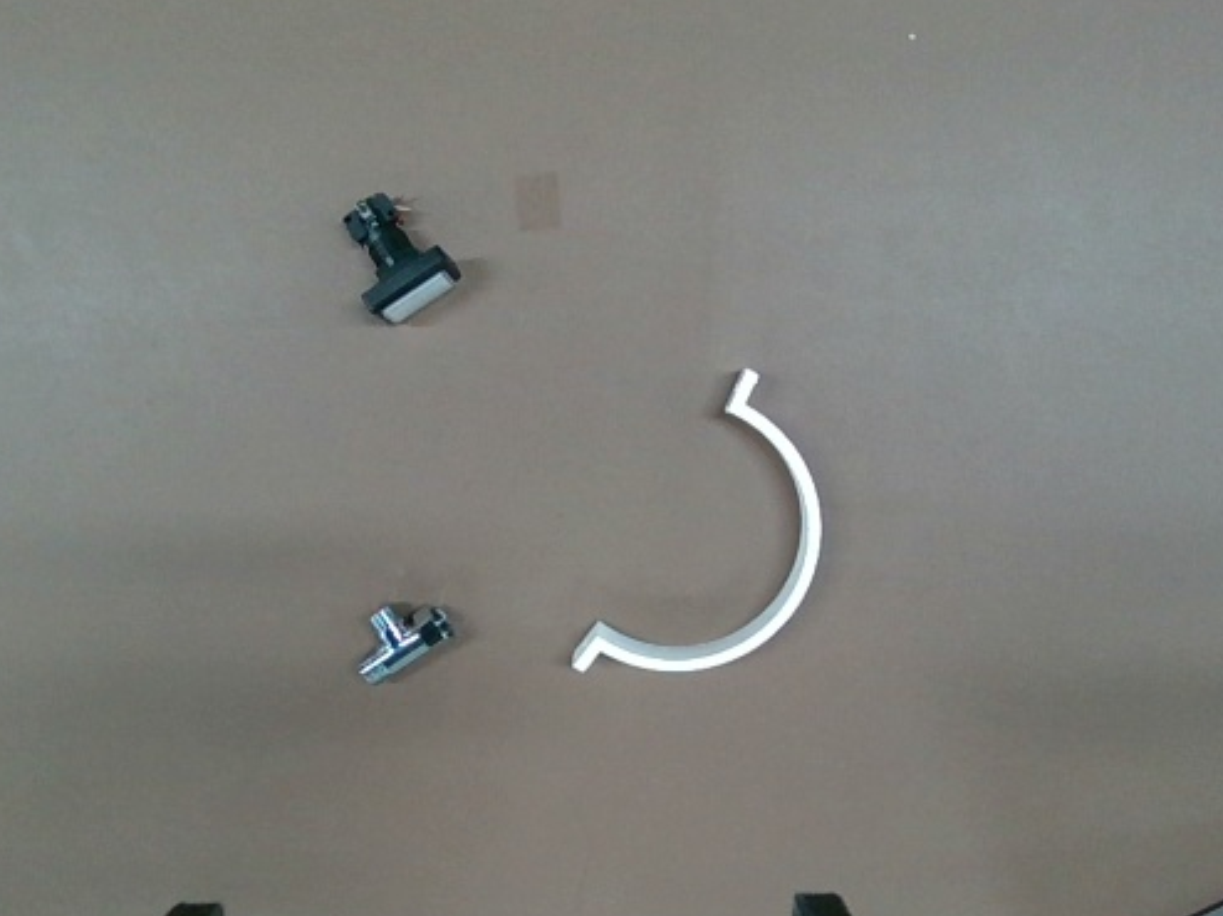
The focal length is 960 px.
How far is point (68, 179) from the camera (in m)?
0.53
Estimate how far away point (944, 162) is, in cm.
51.1
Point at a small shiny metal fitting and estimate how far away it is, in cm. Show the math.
Position in the image: (407, 642)
Endpoints: (364, 658), (440, 607)
Apparent span = sqrt((440 - 364)**2 + (658 - 607)**2) = 92 px
Actual span ~ 5.4 cm
Depth = focal length * actual span / apparent span = 960 * 5.4 / 92 = 56.3 cm
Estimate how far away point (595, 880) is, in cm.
59.3
